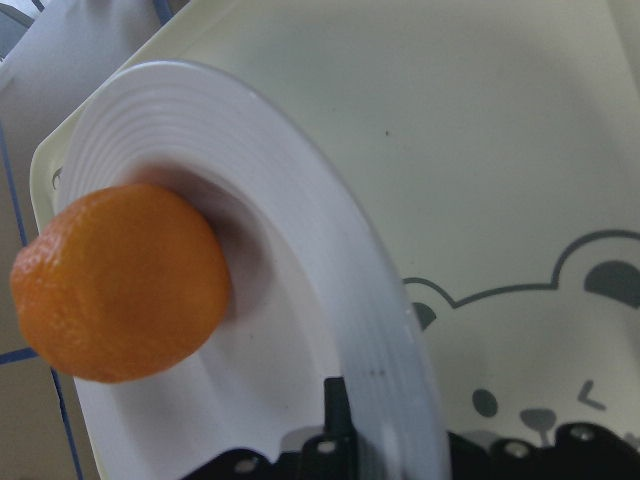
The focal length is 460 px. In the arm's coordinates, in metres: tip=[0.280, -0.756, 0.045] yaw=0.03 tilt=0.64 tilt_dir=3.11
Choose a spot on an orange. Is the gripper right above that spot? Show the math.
Orange: at (120, 279)
Spot straight below the gripper: (405, 379)
Offset right in the picture: about -0.065 m
Offset up in the picture: about 0.047 m
Picture right, in the arm's axes = (cos(yaw), sin(yaw)) = (cos(0.03), sin(0.03)) = (1.000, 0.030)
Picture up, in the arm's axes = (-sin(yaw), cos(yaw)) = (-0.030, 1.000)
Move = offset right * picture right + offset up * picture up = -0.065 * (1.000, 0.030) + 0.047 * (-0.030, 1.000) = (-0.066, 0.045) m
Goal = tip + move = (0.280, -0.756) + (-0.066, 0.045) = (0.214, -0.711) m
Distance to move = sqrt((-0.066)^2 + 0.045^2) = 0.080 m
Lined up (within 0.02 m)? 0.080 >= 0.02, so no
